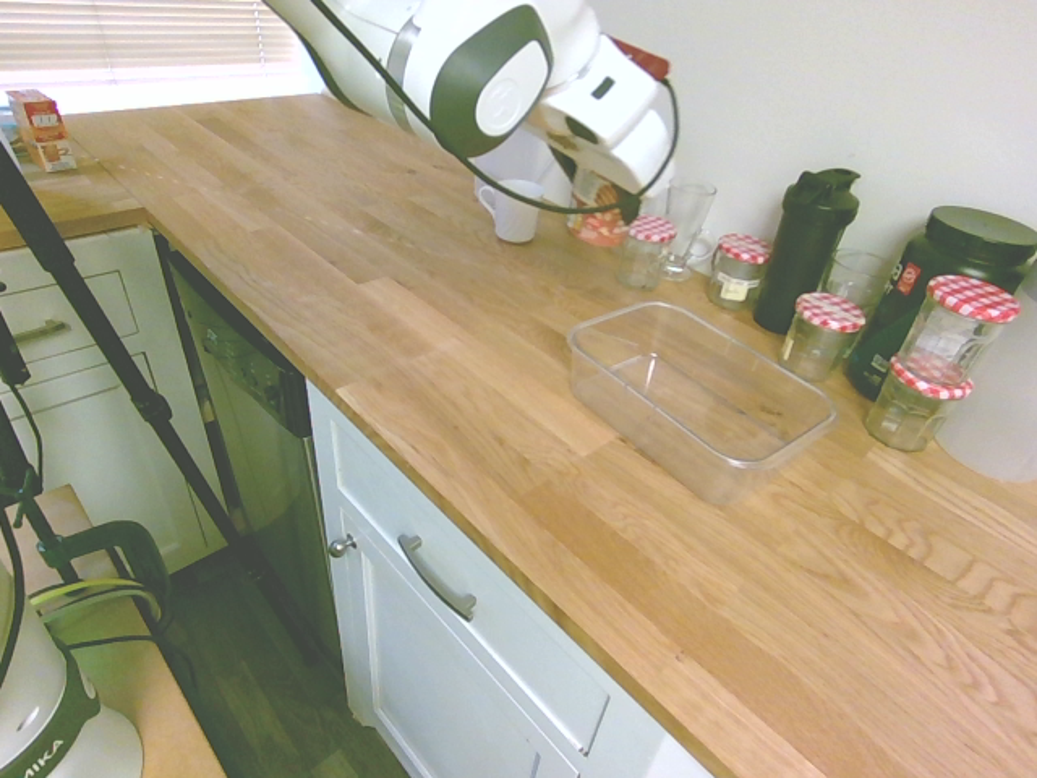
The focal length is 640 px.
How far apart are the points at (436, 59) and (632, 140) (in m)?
0.183
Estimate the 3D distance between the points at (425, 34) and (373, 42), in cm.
5.0
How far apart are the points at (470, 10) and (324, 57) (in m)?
0.131
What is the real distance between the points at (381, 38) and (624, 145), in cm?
20.5
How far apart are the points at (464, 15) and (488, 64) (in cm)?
3.4
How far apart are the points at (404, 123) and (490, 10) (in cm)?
9.9
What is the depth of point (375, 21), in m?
0.456
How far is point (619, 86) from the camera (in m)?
0.509
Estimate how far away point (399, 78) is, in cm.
44.3
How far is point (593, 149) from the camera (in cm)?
57.4
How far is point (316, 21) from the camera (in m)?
0.456
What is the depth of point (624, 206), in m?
0.657
